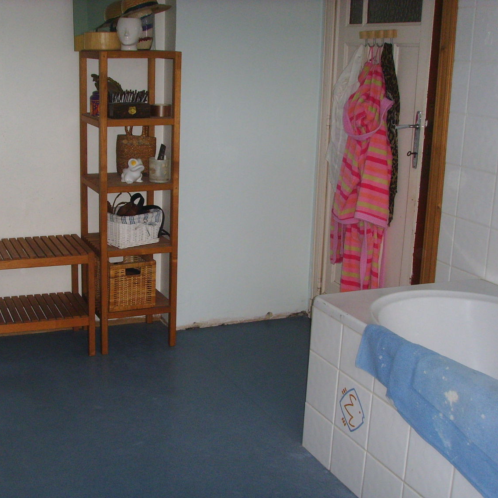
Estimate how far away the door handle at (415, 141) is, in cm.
335.8
